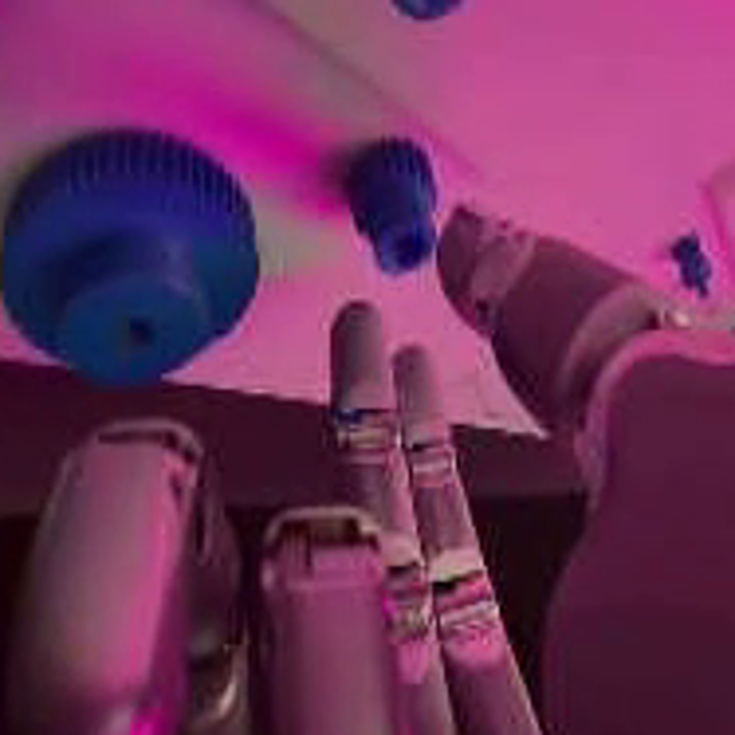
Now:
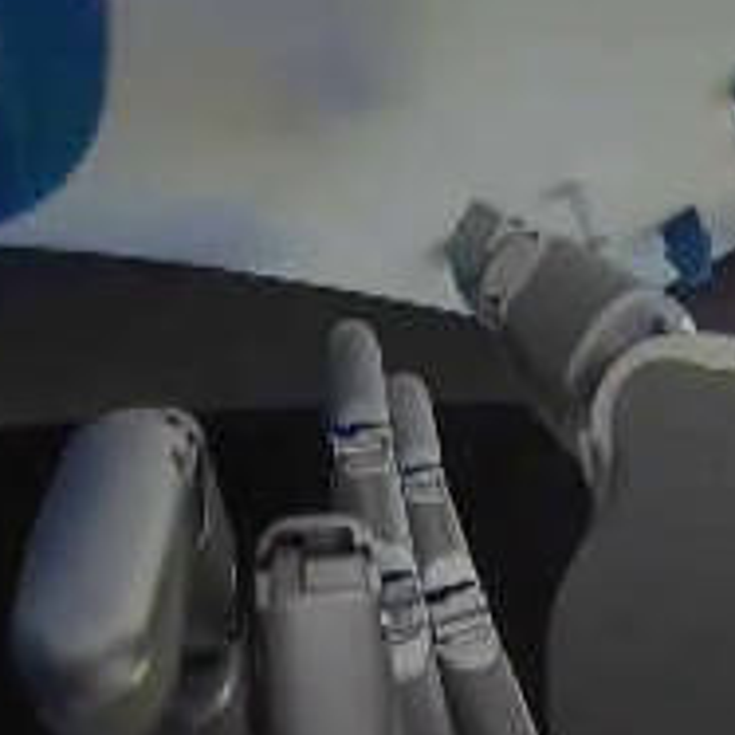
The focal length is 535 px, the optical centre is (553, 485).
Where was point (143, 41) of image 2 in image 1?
[268, 256]
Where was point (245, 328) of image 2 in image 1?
[296, 439]
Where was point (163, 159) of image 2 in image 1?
[266, 324]
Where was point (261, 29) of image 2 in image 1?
[344, 251]
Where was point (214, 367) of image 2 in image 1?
[266, 469]
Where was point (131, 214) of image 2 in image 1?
[236, 358]
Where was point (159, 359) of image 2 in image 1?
[225, 462]
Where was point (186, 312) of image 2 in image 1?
[255, 427]
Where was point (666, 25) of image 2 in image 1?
[609, 223]
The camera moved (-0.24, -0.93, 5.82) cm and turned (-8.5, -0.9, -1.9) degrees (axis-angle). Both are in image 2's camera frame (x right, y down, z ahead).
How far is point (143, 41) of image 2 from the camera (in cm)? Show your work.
In image 1: (268, 256)
Lens distortion: too large to triangulate
Estimated depth ≈ 6.5 cm
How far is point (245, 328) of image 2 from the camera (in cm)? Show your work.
In image 1: (296, 439)
Lens distortion: too large to triangulate
Estimated depth ≈ 18.2 cm
